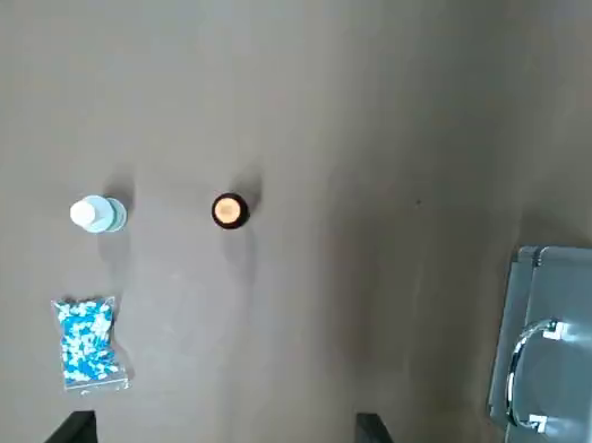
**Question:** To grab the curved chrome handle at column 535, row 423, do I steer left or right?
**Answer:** Right.

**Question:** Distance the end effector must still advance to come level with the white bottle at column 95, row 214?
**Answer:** 371mm.

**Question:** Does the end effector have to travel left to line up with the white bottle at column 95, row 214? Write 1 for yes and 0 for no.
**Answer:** 1

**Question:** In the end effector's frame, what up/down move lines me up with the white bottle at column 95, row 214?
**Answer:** 79mm up.

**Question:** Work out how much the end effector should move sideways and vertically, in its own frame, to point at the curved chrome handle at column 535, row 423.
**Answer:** 284mm to the right; 127mm down.

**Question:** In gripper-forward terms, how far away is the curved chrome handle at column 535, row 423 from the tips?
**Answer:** 264mm.

